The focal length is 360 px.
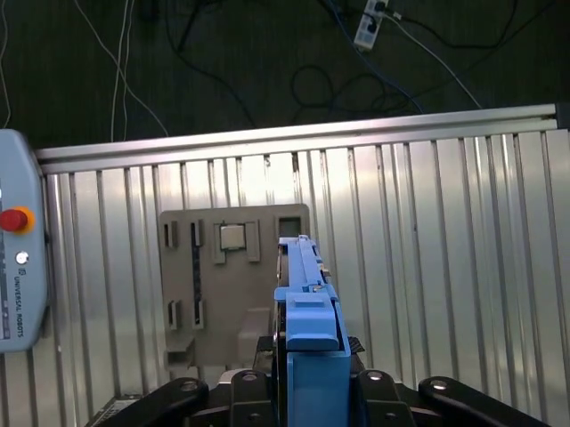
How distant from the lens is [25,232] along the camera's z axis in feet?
1.520

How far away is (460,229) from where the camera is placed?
1.653ft

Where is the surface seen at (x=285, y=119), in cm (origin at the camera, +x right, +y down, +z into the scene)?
(1.0, -37.4, 135.0)

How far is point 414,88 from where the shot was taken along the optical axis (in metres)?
1.356

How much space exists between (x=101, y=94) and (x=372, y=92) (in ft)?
3.440

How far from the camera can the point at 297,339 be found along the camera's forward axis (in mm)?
117

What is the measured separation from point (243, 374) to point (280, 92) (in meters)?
1.347

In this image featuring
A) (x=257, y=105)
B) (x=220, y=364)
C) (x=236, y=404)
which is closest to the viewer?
(x=236, y=404)

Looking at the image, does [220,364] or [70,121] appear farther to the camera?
[70,121]

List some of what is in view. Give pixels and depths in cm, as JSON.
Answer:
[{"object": "disk", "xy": [304, 279], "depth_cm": 17.2}]

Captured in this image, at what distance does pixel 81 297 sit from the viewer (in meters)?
0.499

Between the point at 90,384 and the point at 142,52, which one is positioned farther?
the point at 142,52

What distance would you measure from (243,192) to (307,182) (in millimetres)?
92

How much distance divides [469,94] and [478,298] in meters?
1.135

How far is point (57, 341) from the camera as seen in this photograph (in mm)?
500

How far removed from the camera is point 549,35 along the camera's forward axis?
137.1 cm

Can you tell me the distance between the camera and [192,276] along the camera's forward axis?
473 millimetres

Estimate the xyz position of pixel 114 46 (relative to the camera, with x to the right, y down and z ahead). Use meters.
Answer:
(-0.653, -0.664, 1.358)
